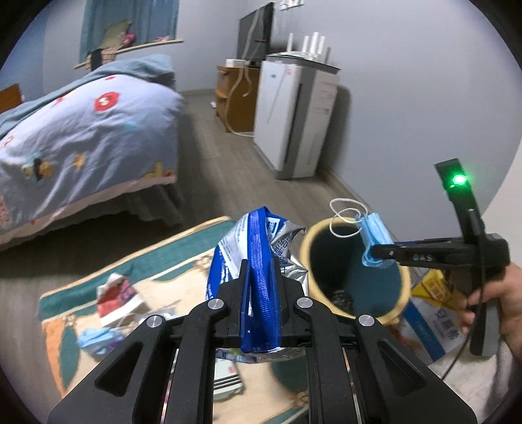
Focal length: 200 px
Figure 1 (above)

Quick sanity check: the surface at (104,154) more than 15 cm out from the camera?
yes
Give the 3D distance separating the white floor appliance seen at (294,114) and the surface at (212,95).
around 215.7 cm
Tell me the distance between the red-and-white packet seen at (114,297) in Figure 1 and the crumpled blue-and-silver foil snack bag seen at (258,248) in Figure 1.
around 29.4 cm
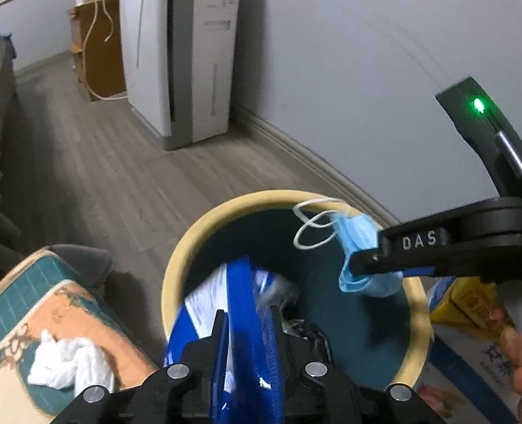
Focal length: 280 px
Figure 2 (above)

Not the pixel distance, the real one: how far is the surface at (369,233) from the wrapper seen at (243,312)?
around 13.7 cm
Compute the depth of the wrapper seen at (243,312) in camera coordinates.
around 12.9 cm
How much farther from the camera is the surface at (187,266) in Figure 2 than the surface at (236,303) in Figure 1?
15.9 cm
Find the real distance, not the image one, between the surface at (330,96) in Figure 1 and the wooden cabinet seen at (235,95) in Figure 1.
around 70.1 cm
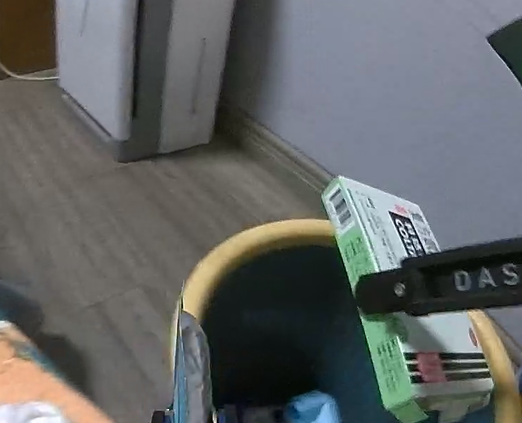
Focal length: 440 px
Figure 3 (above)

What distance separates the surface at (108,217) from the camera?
around 70.8 cm
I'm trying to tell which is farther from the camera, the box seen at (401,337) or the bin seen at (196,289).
the bin
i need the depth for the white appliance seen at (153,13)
around 69.7 cm
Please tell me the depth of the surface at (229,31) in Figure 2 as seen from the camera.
around 65.9 cm
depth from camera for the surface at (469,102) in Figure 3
around 57.7 cm
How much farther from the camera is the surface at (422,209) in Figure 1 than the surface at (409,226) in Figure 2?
43.1 cm
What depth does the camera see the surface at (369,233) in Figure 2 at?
around 21.8 cm
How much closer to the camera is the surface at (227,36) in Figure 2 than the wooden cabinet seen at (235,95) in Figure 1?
50.1 cm
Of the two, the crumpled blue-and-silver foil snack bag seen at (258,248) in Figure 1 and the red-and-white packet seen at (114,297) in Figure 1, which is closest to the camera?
the crumpled blue-and-silver foil snack bag
